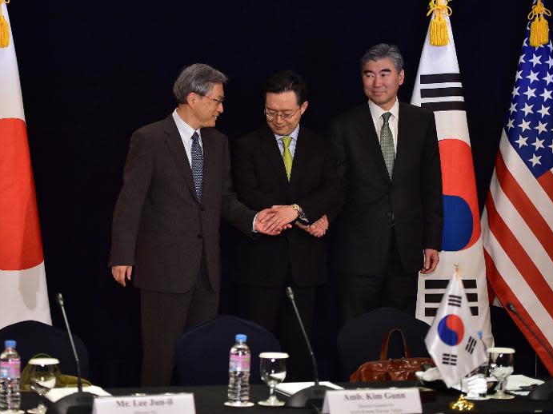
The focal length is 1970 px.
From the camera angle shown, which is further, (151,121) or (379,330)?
(151,121)

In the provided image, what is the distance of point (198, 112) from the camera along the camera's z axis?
379 inches

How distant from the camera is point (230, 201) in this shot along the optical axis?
981 cm

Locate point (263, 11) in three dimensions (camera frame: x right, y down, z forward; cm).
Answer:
(-7, -111, 1123)

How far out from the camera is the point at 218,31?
36.5 feet

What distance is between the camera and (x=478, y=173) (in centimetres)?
1186

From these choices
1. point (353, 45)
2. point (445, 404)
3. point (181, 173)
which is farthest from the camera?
point (353, 45)

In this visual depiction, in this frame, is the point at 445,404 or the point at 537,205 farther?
the point at 537,205

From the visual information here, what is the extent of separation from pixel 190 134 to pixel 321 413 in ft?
13.4

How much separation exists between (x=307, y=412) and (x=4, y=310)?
4.37 m

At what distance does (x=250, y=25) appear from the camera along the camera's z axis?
36.8ft

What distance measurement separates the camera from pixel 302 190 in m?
9.94

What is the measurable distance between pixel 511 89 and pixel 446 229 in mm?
1224

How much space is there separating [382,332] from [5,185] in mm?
2717

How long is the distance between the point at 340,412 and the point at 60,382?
115cm

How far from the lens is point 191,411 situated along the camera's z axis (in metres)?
5.44

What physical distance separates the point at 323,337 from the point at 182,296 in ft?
7.38

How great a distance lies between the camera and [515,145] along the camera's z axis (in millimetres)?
11116

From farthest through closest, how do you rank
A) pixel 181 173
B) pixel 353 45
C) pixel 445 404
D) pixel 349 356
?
pixel 353 45 > pixel 181 173 > pixel 349 356 > pixel 445 404

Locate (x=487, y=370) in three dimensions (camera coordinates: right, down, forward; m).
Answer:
(0.70, 0.54, 6.49)

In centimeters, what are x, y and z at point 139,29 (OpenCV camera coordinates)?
(-76, -99, 1096)

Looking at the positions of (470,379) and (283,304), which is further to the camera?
(283,304)

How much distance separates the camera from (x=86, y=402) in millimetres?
5696
